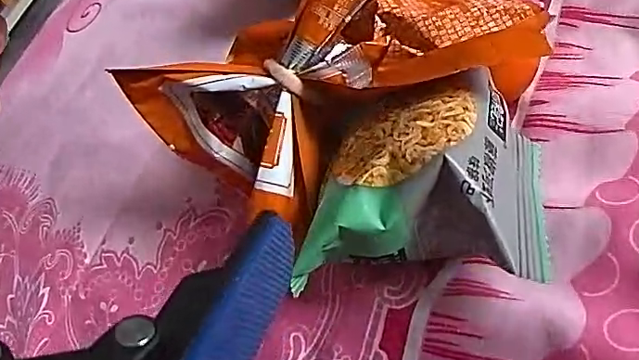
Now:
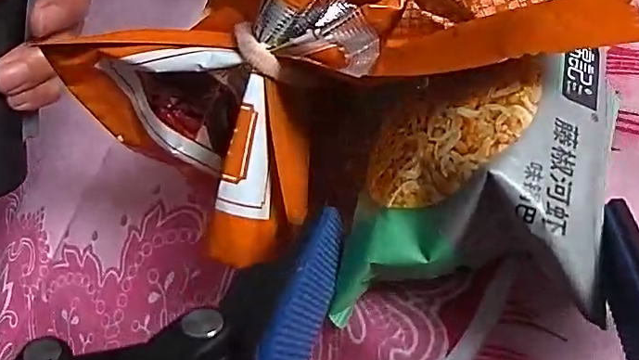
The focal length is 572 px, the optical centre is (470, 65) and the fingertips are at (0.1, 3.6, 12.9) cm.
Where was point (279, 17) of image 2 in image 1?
[302, 51]
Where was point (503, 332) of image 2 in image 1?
[467, 268]
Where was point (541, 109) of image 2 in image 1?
[479, 113]
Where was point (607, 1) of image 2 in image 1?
[526, 33]
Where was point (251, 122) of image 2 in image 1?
[282, 125]
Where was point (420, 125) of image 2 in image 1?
[386, 133]
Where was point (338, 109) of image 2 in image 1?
[344, 116]
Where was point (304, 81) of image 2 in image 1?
[316, 99]
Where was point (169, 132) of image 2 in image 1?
[213, 139]
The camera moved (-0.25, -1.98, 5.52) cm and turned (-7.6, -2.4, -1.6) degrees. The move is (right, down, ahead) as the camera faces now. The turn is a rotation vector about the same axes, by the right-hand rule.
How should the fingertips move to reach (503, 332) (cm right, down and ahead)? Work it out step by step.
Match in image 1: (467, 268)
Lens distortion: significant, but it mostly cancels in the depth
With the camera's turn undone = (467, 268) rotated by (7.6, 2.4, 1.6) degrees = (486, 186)
Shift in y = 186 - 332 = -146 px
Pixels from centre = 186 - 65 = 121 px
Depth = (focal length * move down - pixels from centre * move ahead) / shift = (572 * (-1.98) - 121 * 5.52) / (-146) = (-1132.56 - 667.92) / (-146) = -1800.48 / (-146) = 12.3 cm
Right of the camera: about 0.8 cm
Down from the camera: about 6.2 cm
From the fingertips = (right, down, depth) - fingertips = (0.8, 6.2, 12.3) - (0.1, 3.6, 12.9) = (0.7, 2.6, -0.6) cm
If I closed now, would that point be between the fingertips? no
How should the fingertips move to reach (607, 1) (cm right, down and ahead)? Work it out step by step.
Match in image 1: (526, 33)
Lens distortion: small
With the camera's turn undone = (526, 33) rotated by (7.6, 2.4, 1.6) degrees = (553, -43)
Shift in x = 553 - 607 = -54 px
Pixels from centre = 553 - 470 = 83 px
Depth = (focal length * move right - pixels from centre * move ahead) / shift = (572 * (-0.25) - 83 * 5.52) / (-54) = (-143 - 458.16) / (-54) = -601.16 / (-54) = 11.1 cm
Right of the camera = (x - centre x) * depth / focal length = (607 - 470) * 11.1 / 572 = 2.7 cm
Down from the camera = (y - centre y) * depth / focal length = (1 - 65) * 11.1 / 572 = -1.2 cm
From the fingertips = (right, down, depth) - fingertips = (2.7, -1.2, 11.1) - (0.1, 3.6, 12.9) = (2.6, -4.8, -1.8) cm
If I closed now, would that point be between the fingertips? no
